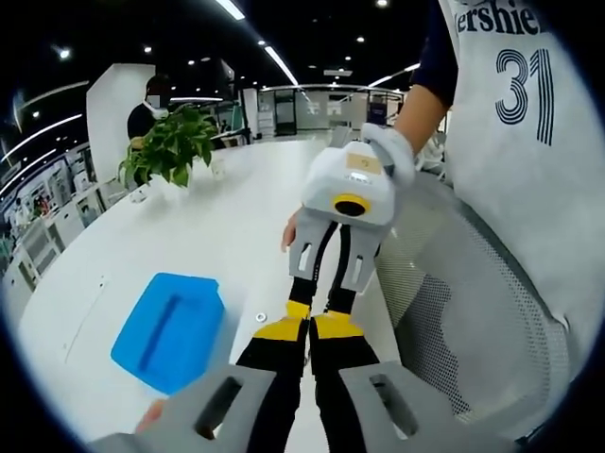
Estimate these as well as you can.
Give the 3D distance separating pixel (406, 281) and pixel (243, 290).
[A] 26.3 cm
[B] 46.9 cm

[A] 26.3 cm

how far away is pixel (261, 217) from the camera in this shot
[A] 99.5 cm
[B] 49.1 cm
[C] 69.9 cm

[B] 49.1 cm

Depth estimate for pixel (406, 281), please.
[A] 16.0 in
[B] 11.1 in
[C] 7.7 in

[B] 11.1 in

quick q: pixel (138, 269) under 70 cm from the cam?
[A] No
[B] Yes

[B] Yes

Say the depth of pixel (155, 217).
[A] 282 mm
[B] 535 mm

[B] 535 mm

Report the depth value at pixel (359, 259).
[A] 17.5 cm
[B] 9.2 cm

[A] 17.5 cm

